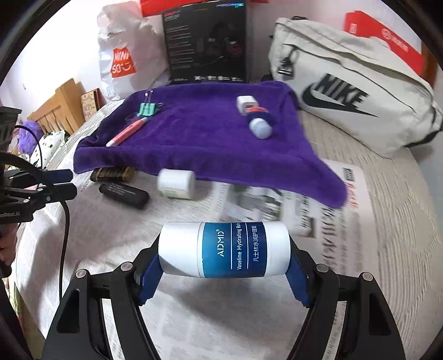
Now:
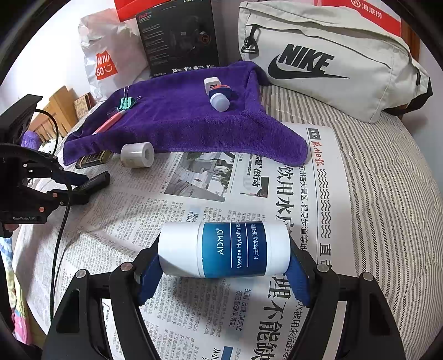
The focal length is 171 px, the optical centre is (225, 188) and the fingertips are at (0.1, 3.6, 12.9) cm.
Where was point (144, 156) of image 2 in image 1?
[188, 188]
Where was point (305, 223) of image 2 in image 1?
[345, 262]
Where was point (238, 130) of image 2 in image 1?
[290, 170]
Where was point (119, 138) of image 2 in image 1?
[149, 156]
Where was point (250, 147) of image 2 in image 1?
[297, 186]
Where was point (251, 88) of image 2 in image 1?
[291, 118]
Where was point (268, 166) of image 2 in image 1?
[314, 206]
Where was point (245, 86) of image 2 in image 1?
[281, 111]
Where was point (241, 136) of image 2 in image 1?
[291, 176]
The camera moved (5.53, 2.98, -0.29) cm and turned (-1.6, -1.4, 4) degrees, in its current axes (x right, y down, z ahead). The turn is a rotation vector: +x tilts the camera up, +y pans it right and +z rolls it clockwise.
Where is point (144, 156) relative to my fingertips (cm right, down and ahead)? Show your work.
In image 1: (188, 188)
Lens distortion: too large to triangulate
Estimated depth: about 16.5 cm
Right of the camera: about -8.6 cm
Down from the camera: about -3.3 cm
Offset = (right, down, depth) - fingertips = (-8.6, -3.3, 16.5) - (0.1, 3.6, 12.9) = (-8.7, -6.9, 3.6) cm
Would closing now pinch that exact spot? no
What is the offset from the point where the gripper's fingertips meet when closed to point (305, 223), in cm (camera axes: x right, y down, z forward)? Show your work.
In image 1: (345, 262)
Lens distortion: too large to triangulate
Estimated depth: about 12.2 cm
Right of the camera: about 6.3 cm
Down from the camera: about 2.8 cm
Offset = (right, down, depth) - fingertips = (6.3, 2.8, 12.2) - (0.1, 3.6, 12.9) = (6.2, -0.8, -0.7) cm
Would closing now pinch that exact spot? no
